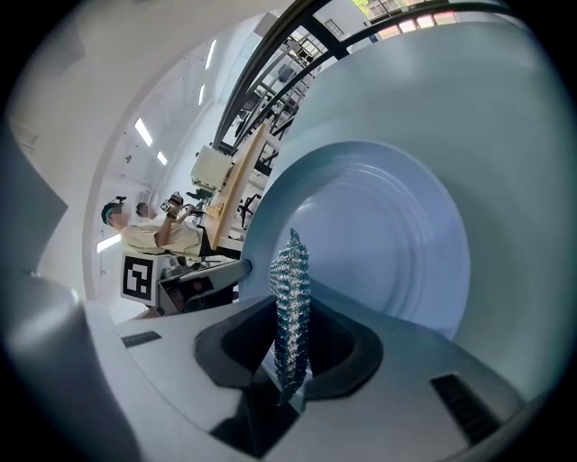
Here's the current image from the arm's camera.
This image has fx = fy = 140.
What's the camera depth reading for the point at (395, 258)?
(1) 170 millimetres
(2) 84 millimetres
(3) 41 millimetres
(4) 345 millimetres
2
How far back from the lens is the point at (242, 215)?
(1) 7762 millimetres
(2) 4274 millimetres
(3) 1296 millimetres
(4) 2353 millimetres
4
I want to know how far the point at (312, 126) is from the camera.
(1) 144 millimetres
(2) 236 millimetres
2
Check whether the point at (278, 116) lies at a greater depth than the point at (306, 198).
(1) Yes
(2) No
1
